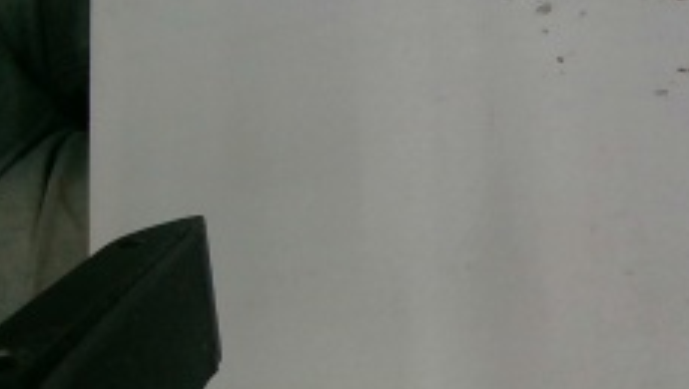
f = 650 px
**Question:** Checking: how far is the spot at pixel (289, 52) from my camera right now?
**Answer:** Close to 26.8 cm.

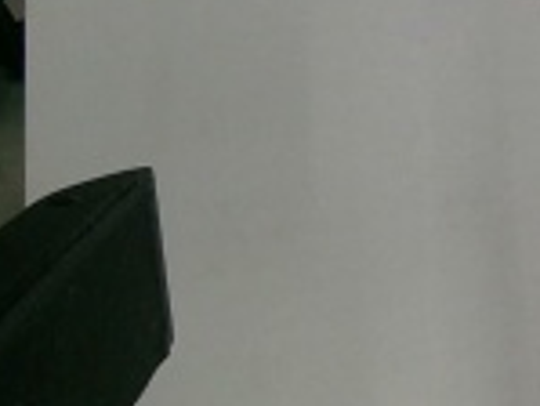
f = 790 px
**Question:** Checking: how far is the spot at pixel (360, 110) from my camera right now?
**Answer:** Close to 26.9 cm.

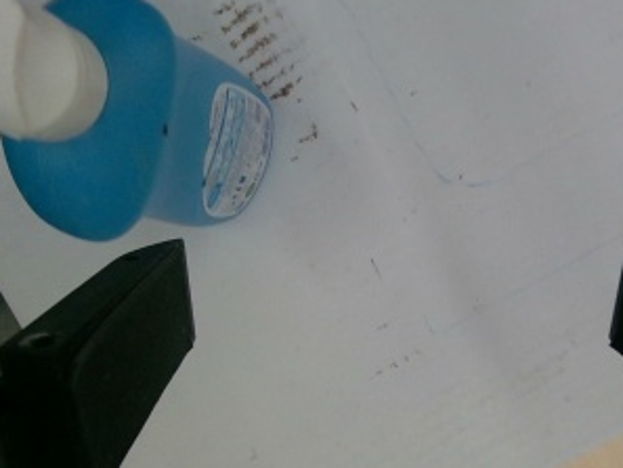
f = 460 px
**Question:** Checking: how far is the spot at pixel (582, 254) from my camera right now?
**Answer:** Close to 28.1 cm.

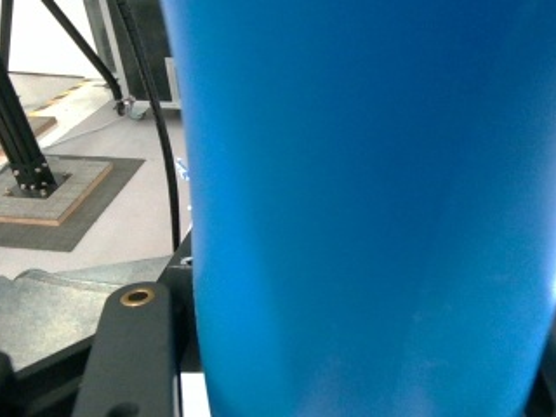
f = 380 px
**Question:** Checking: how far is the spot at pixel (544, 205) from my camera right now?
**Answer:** Close to 4.5 cm.

